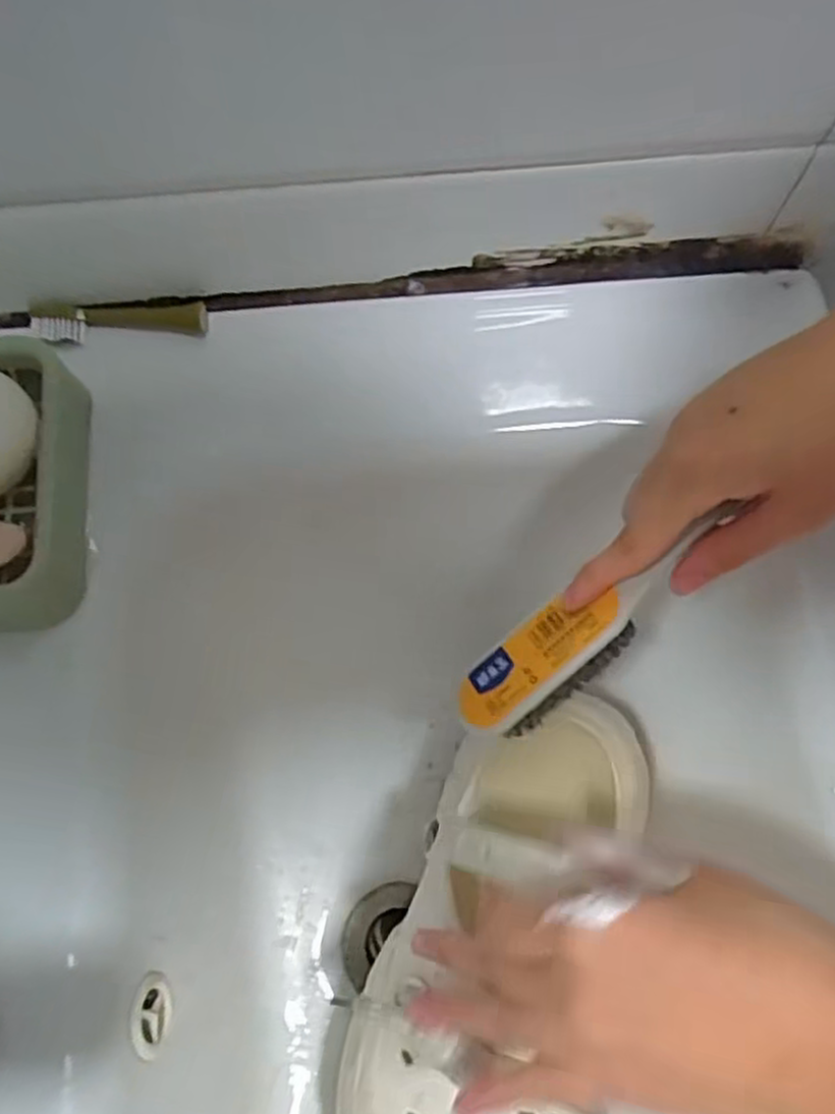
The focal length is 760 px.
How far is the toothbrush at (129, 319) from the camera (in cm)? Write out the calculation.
Opposite edges: (31, 318), (208, 318)
Actual span across the view: about 8.4 cm
Span in pixels = 208 - 31 = 177 px
Distance = focal length * actual span / span in pixels = 760 * 8.4 / 177 = 36.1 cm
